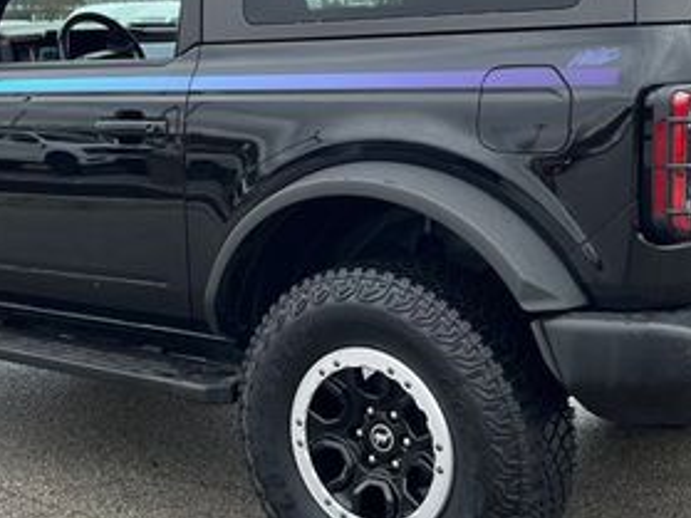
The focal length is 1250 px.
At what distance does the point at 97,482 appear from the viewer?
13.6 feet

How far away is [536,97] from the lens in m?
2.92

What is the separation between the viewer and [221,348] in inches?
151

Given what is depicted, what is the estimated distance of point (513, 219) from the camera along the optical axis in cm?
300

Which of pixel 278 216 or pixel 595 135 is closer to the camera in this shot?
pixel 595 135

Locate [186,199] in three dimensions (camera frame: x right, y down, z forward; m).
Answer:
(-0.45, -0.17, 3.58)

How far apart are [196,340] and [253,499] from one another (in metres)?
0.56

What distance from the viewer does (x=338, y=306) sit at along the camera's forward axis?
10.4ft

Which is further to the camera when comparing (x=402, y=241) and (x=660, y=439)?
(x=660, y=439)

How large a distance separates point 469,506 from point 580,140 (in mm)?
914

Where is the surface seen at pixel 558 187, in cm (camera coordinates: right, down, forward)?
(50, -17, 292)

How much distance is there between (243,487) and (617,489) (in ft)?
3.95

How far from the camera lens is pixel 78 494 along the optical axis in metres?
4.04

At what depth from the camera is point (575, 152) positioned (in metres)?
2.88

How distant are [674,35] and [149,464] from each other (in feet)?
7.76

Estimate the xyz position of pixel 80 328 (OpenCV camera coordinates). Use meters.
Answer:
(-0.87, 0.23, 4.14)

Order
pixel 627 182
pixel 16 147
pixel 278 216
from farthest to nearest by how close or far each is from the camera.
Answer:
pixel 16 147, pixel 278 216, pixel 627 182

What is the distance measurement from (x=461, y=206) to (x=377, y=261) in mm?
423

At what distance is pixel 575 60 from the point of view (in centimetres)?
289

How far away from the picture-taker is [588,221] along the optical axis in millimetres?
2904

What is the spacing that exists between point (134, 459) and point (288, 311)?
52.9 inches

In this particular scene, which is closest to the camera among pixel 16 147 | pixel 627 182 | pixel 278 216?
pixel 627 182

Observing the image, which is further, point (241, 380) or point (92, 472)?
point (92, 472)
